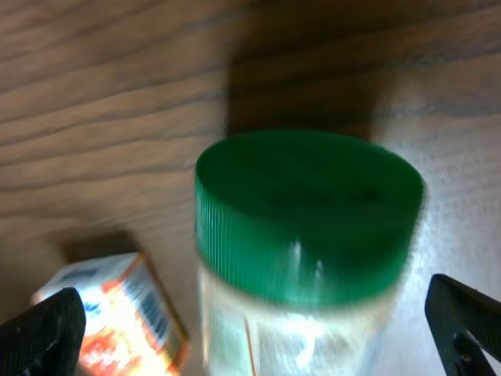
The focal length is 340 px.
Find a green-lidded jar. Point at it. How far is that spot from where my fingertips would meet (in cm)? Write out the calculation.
Where the fingertips would meet: at (246, 310), depth ≈ 9.5 cm
Green-lidded jar: at (309, 196), depth ≈ 9.1 cm
Ahead = object depth − fingertip depth = 9.1 − 9.5 = -0.4 cm
Right of the fingertips ≈ 1.7 cm
Down from the fingertips ≈ -3.2 cm
Distance = √(ahead² + right² + down²) = √((-0.4)² + 1.7² + (-3.2)²) = 3.6 cm
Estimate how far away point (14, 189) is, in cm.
17.4
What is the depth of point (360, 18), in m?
0.110
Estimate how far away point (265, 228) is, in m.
0.082
